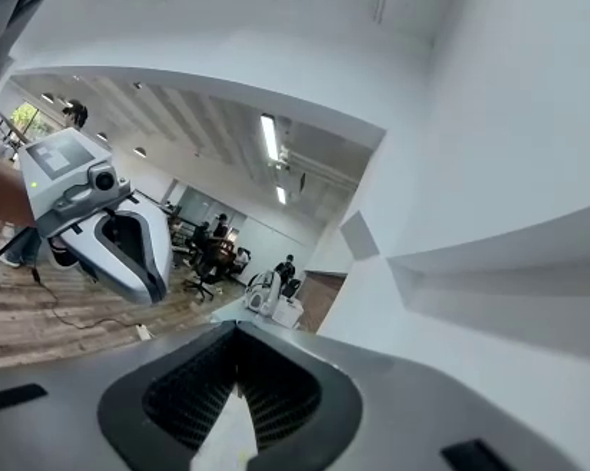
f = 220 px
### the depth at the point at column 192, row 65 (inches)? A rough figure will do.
46

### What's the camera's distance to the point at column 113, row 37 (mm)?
1326

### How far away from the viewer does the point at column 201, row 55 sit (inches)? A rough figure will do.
47

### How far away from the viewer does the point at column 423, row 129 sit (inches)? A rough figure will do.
42

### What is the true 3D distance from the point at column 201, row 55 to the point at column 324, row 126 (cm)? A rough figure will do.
107

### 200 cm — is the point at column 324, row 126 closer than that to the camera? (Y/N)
Y

